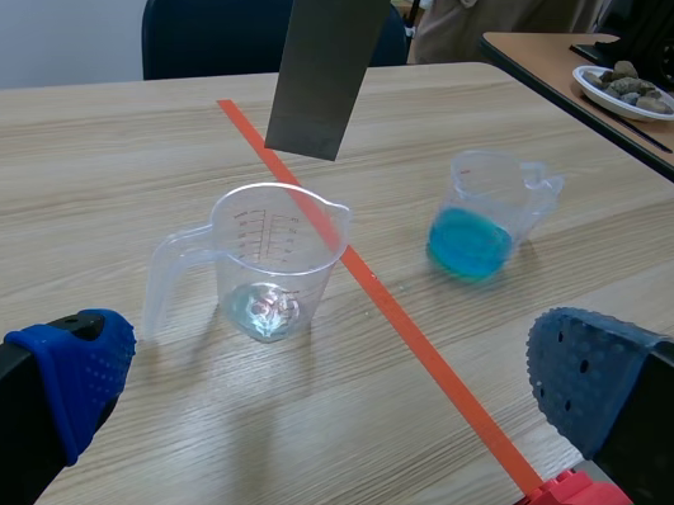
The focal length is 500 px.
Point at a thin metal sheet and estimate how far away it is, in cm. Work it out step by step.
Position in the image: (334, 31)
Opposite edges: (282, 63), (362, 79)
Apparent size = √((362 − 282)² + (79 − 63)²) = 82 px
True size ≈ 3.3 cm
Distance = focal length × true size / apparent size = 500 × 3.3 / 82 = 20.1 cm
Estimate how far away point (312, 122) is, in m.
0.219
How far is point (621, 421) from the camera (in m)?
0.086
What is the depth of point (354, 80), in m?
0.202
